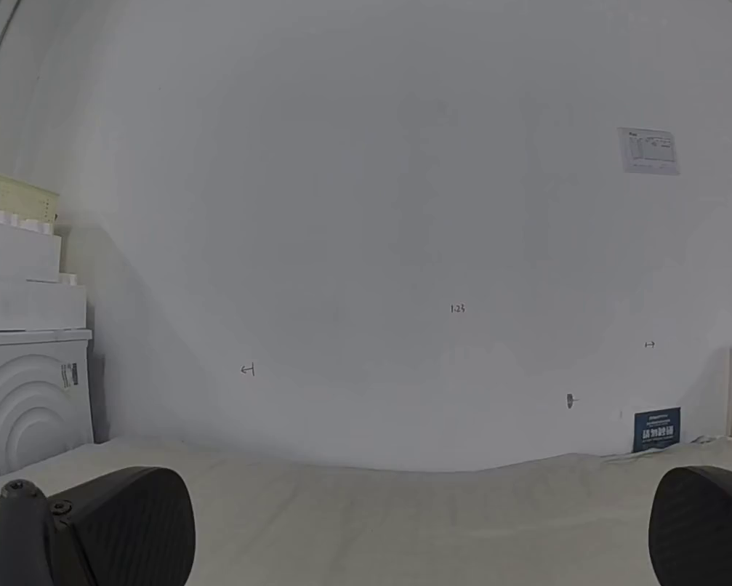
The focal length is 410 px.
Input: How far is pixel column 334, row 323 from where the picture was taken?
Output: 122.6 centimeters
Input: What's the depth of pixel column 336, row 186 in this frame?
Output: 124.4 centimeters
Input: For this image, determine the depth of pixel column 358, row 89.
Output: 124.7 centimeters
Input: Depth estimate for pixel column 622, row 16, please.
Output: 110.9 centimeters
